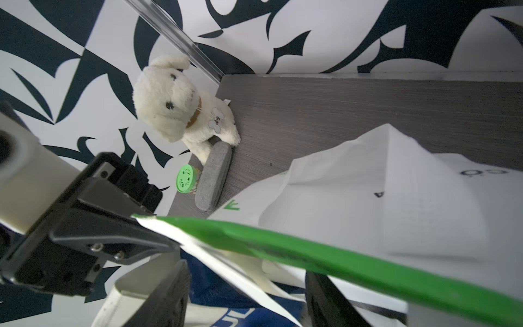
In the wrist camera image, which vertical direction is the grey case at (212, 175) from the white toy dog? Reply with down or up.
down

If the goal is clearance from the green-lidded jar, is the correct sideways move for the gripper right or left?
right

which direction does the white toy dog have to move sideways to be centered in the pic?
right

Need to move the gripper toward the grey case at (212, 175) — which way sideways should it go?
left

In the image, going from the white toy dog to the green-lidded jar, is the direction up or down?
down

